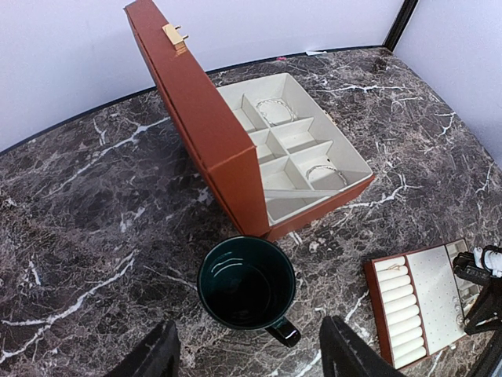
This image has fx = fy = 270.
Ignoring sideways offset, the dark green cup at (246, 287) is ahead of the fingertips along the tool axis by 16.5 cm.
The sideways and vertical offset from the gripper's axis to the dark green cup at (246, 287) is 0.1 cm to the left and 13.7 cm down.
